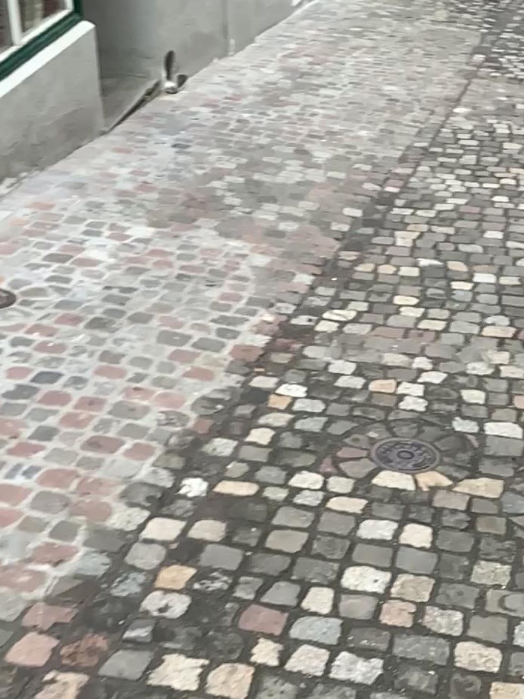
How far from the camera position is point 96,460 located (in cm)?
311

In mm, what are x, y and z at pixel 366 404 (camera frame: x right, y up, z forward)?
(302, -158, 3442)

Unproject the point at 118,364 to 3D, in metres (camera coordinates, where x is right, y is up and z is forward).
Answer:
(-0.43, -0.05, 3.61)

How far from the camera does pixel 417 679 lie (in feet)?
7.73

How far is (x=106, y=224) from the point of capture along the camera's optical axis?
4.71 meters

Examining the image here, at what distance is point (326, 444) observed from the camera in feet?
10.6

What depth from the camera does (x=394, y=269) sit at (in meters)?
4.44

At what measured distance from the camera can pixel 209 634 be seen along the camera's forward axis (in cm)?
249

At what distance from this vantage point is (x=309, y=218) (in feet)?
16.1

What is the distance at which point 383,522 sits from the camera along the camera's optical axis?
9.43ft

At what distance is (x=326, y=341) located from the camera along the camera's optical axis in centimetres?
384
